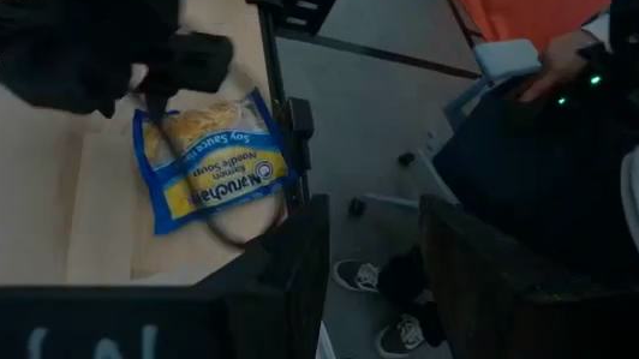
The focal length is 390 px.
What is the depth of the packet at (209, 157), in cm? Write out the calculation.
Physical size ≈ 14.2 cm
Edge pixels: (141, 174), (280, 140)
Size in pixels = √((280 − 141)² + (174 − 140)²) = 143 px
Depth = focal length × physical size ÷ size in pixels = 390 × 14.2 ÷ 143 = 38.7 cm
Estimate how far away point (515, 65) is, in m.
0.901
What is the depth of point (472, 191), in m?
1.121
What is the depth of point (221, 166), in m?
0.392
